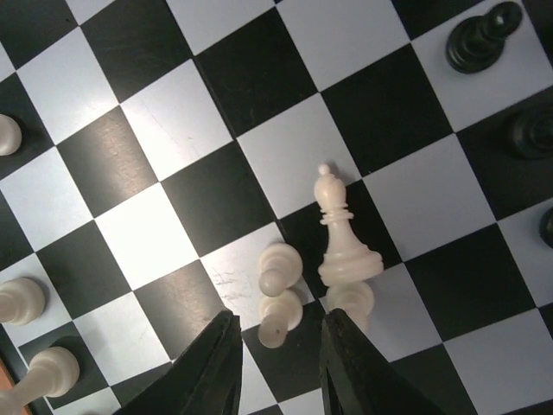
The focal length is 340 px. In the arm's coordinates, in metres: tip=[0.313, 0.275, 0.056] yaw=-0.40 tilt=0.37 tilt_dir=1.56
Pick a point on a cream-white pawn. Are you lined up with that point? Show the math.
Cream-white pawn: pixel (281, 313)
Spot straight below the gripper: (286, 310)
Offset right in the picture ≈ -0.002 m
Offset up in the picture ≈ -0.001 m
Picture right, in the arm's axes = (cos(yaw), sin(yaw)) = (cos(-0.40), sin(-0.40)) = (0.921, -0.389)
Picture up, in the arm's axes = (-sin(yaw), cos(yaw)) = (0.389, 0.921)
Move = offset right × picture right + offset up × picture up = -0.002 × (0.921, -0.389) + (-0.001) × (0.389, 0.921) = (-0.002, 0.000) m
Goal = tip + move = (0.313, 0.275) + (-0.002, 0.000) = (0.311, 0.275) m
Length of the move = √((-0.002)² + 0.000²) = 0.002 m
Lined up (within 0.02 m)? 0.002 < 0.02, so yes
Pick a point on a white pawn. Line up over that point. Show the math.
White pawn: pixel (279, 263)
Spot straight below the gripper: (286, 310)
Offset right in the picture ≈ -0.004 m
Offset up in the picture ≈ 0.014 m
Picture right, in the arm's axes = (cos(yaw), sin(yaw)) = (cos(-0.40), sin(-0.40)) = (0.921, -0.389)
Picture up, in the arm's axes = (-sin(yaw), cos(yaw)) = (0.389, 0.921)
Move = offset right × picture right + offset up × picture up = -0.004 × (0.921, -0.389) + 0.014 × (0.389, 0.921) = (0.002, 0.014) m
Goal = tip + move = (0.313, 0.275) + (0.002, 0.014) = (0.315, 0.289) m
Length of the move = √(0.002² + 0.014²) = 0.014 m
Lined up before the move (within 0.02 m)? 0.014 < 0.02, so yes
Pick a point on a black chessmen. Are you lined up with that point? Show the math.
Black chessmen: pixel (475, 45)
Spot straight below the gripper: (286, 310)
Offset right in the picture ≈ 0.051 m
Offset up in the picture ≈ 0.079 m
Picture right, in the arm's axes = (cos(yaw), sin(yaw)) = (cos(-0.40), sin(-0.40)) = (0.921, -0.389)
Picture up, in the arm's axes = (-sin(yaw), cos(yaw)) = (0.389, 0.921)
Move = offset right × picture right + offset up × picture up = 0.051 × (0.921, -0.389) + 0.079 × (0.389, 0.921) = (0.078, 0.053) m
Goal = tip + move = (0.313, 0.275) + (0.078, 0.053) = (0.391, 0.328) m
Length of the move = √(0.078² + 0.053²) = 0.094 m
Lined up (within 0.02 m)? 0.094 ≥ 0.02, so no
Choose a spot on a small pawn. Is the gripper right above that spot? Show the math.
Small pawn: pixel (22, 296)
Spot straight below the gripper: (286, 310)
Offset right in the picture ≈ -0.105 m
Offset up in the picture ≈ -0.005 m (measured parallel to the ground, though from here the point appears above the landing spot)
Picture right, in the arm's axes = (cos(yaw), sin(yaw)) = (cos(-0.40), sin(-0.40)) = (0.921, -0.389)
Picture up, in the arm's axes = (-sin(yaw), cos(yaw)) = (0.389, 0.921)
Move = offset right × picture right + offset up × picture up = -0.105 × (0.921, -0.389) + (-0.005) × (0.389, 0.921) = (-0.099, 0.036) m
Goal = tip + move = (0.313, 0.275) + (-0.099, 0.036) = (0.214, 0.311) m
Length of the move = √((-0.099)² + 0.036²) = 0.105 m
Lined up (within 0.02 m)? 0.105 ≥ 0.02, so no
